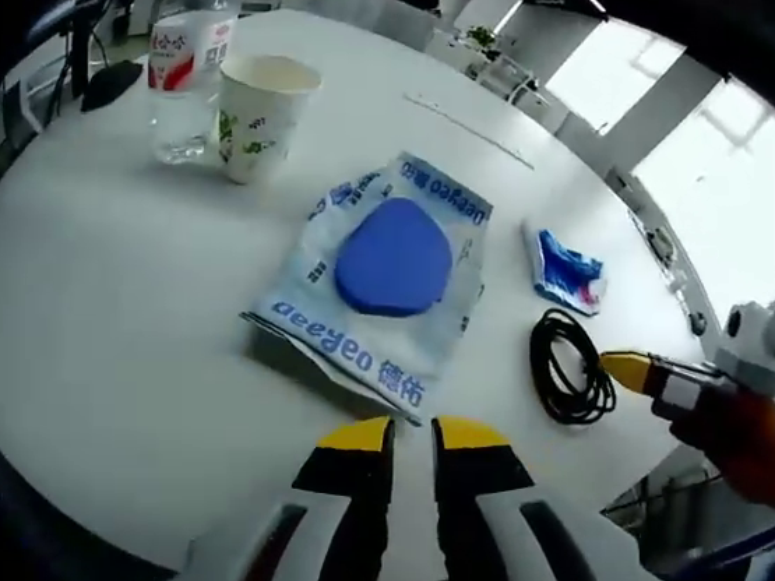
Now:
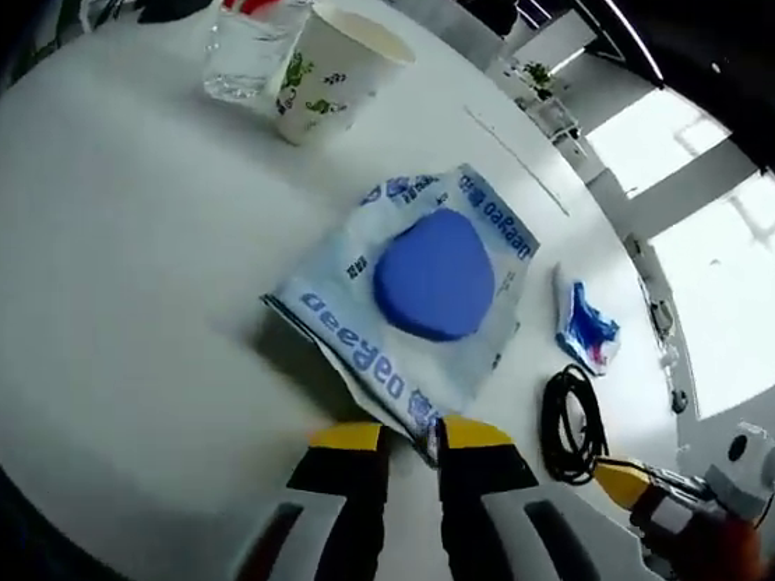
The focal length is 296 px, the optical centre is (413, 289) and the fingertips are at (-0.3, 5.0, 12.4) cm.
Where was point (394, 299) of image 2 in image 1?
[355, 290]
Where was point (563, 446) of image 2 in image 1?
[560, 389]
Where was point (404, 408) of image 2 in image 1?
[375, 378]
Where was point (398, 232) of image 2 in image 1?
[350, 232]
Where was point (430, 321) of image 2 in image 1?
[392, 301]
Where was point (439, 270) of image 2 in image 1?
[392, 255]
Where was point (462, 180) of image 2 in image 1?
[404, 168]
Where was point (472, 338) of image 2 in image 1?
[437, 307]
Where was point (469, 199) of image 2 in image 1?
[415, 182]
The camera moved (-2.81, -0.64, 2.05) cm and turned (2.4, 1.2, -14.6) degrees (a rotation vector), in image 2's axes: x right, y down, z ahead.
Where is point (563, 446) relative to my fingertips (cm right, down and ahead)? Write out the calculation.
Same point in image 1: (560, 389)
Lens distortion: too large to triangulate
Depth by eye ≈ 18.8 cm
Right of the camera ≈ 11.9 cm
Down from the camera ≈ 12.4 cm
From the fingertips = (right, down, depth) - fingertips = (11.9, 12.4, 18.8) - (-0.3, 5.0, 12.4) = (12.2, 7.4, 6.4) cm
Between the fingers? no
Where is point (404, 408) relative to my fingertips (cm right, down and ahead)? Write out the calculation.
Same point in image 1: (375, 378)
Lens distortion: small
Without the rotation = (375, 378) rotated by (-2.4, -1.2, 14.6) degrees = (345, 378)
Parallax in x = 345 - 404 = -59 px
Pixels from centre = 345 - 413 = -68 px
Depth = (focal length × move right - pixels from centre × move ahead) / parallax = (296 × (-2.81) - (-68) × 2.05) / (-59) = (-831.76 - (-139.4)) / (-59) = -692.36 / (-59) = 11.7 cm
Right of the camera ≈ -0.4 cm
Down from the camera ≈ 5.0 cm
From the fingertips = (right, down, depth) - fingertips = (-0.4, 5.0, 11.7) - (-0.3, 5.0, 12.4) = (-0.1, 0.0, -0.7) cm
Between the fingers? yes
